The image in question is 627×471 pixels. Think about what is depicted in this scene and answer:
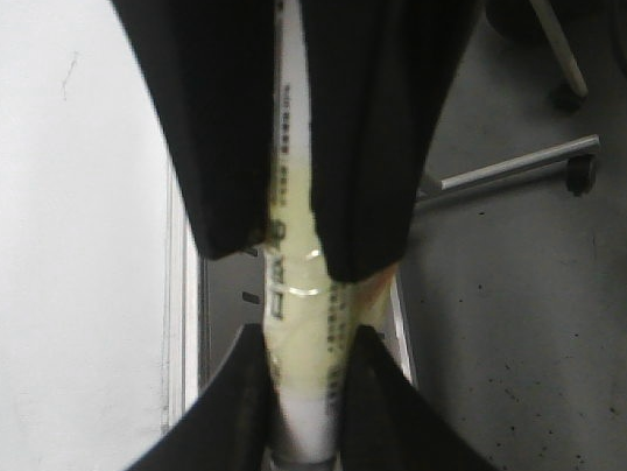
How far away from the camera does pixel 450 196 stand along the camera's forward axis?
1189 mm

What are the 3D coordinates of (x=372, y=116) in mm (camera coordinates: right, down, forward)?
(8, -17, 81)

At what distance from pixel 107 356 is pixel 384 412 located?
24.2cm

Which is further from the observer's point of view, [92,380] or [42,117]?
[42,117]

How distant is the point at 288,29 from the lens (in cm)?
9.0

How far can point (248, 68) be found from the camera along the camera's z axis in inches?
3.68

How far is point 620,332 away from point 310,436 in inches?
39.59

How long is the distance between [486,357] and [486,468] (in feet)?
3.470

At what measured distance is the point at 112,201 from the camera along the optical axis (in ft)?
1.063

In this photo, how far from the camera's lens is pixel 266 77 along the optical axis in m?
0.095

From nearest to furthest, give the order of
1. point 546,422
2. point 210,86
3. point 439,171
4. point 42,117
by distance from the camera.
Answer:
1. point 210,86
2. point 42,117
3. point 546,422
4. point 439,171

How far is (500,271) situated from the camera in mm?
1095

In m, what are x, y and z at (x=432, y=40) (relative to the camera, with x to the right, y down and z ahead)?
(0.020, -0.033, 0.096)

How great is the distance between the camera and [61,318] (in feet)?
0.968

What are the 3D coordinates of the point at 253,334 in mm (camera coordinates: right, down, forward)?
(-11, 18, 107)

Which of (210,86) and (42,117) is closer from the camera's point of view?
(210,86)

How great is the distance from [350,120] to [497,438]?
105.8cm

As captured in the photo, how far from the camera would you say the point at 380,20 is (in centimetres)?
7.4

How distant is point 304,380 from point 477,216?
1.099 metres

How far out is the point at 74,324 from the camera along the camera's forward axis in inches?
11.63

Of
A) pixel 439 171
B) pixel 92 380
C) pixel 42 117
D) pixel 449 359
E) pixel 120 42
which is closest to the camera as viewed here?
pixel 92 380

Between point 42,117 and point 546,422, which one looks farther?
point 546,422

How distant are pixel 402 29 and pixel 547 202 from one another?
108.9 centimetres
